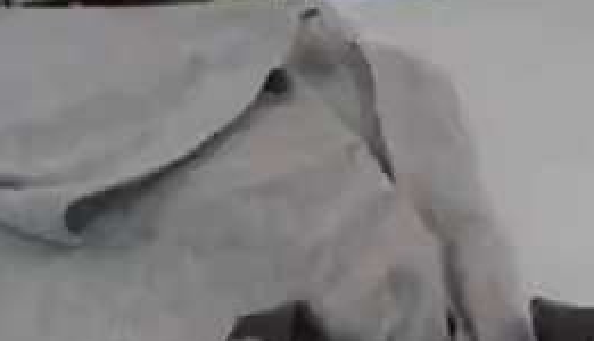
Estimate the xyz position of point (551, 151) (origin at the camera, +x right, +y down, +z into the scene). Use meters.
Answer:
(0.107, -0.008, 0.303)

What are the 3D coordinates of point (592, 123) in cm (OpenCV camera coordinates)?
(13.1, -2.1, 31.9)

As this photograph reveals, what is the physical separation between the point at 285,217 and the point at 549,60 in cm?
18.3

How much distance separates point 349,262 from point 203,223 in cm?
5.9

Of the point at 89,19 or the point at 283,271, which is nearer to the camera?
the point at 283,271

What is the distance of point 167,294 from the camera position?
244 mm

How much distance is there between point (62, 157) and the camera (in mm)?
303

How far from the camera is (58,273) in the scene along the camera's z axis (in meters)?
0.256

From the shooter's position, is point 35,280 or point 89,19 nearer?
point 35,280

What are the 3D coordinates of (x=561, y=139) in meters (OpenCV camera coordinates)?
(0.113, -0.013, 0.310)

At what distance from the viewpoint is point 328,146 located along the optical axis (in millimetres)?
301

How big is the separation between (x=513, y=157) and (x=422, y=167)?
42 mm

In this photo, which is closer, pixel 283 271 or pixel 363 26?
pixel 283 271

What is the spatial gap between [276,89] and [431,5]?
0.478 feet

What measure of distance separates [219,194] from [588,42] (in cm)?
22.6

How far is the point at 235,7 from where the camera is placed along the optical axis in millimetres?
436

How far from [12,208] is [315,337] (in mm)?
125

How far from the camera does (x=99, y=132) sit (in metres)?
0.325

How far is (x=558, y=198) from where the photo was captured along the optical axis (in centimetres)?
27.6

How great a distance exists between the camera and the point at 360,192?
27.2cm

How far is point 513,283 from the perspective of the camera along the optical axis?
233 millimetres
